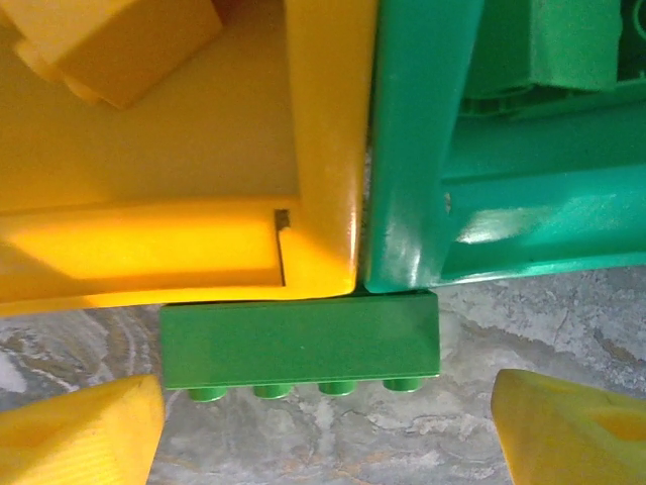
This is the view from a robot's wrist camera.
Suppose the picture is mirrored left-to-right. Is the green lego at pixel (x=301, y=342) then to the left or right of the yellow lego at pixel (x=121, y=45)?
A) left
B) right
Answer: A)
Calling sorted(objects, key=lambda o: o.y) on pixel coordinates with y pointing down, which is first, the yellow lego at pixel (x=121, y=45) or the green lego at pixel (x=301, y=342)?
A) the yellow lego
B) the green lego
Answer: A)
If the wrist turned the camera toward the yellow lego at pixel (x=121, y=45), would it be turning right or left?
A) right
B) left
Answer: B)
